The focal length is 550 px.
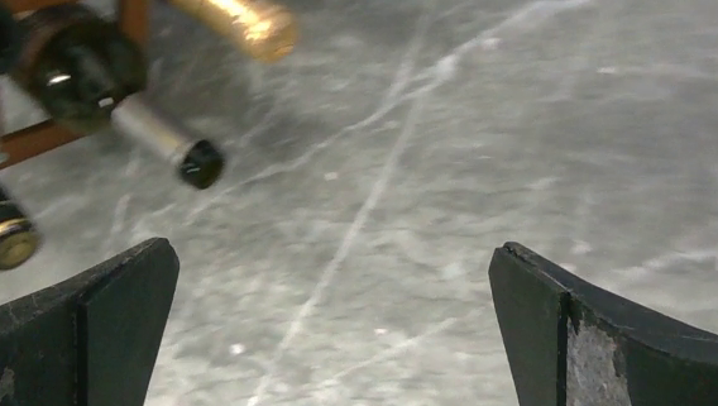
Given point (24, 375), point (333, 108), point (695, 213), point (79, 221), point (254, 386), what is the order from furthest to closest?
point (79, 221) → point (333, 108) → point (254, 386) → point (695, 213) → point (24, 375)

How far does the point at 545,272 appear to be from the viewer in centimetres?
11.4

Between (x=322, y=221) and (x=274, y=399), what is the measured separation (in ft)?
0.38

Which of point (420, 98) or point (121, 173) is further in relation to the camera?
point (121, 173)

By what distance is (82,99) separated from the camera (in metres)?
0.32

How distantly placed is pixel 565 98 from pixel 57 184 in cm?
38.6

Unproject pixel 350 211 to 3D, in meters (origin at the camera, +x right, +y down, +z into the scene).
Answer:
(-0.006, 0.006, 0.368)

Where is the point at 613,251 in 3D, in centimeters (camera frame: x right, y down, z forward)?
(14.9, 2.8, 32.3)

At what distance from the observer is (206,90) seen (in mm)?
418

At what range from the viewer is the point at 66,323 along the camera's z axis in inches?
3.71

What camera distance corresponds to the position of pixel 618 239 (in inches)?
12.72

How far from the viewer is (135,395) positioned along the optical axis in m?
0.12

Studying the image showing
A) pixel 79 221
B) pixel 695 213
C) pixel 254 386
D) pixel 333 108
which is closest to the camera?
pixel 695 213

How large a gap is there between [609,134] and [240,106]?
25.5cm

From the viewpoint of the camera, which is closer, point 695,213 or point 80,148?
point 695,213

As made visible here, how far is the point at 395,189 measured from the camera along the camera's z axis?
0.36 meters

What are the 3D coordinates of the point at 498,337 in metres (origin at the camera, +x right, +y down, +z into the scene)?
(0.082, 0.079, 0.328)

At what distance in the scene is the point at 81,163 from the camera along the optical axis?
431mm

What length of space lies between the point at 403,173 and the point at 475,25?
0.379 ft

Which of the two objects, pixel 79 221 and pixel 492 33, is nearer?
pixel 492 33

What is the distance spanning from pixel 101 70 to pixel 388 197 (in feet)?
0.64

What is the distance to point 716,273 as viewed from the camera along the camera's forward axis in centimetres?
30.7

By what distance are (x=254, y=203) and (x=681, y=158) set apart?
27.4 centimetres
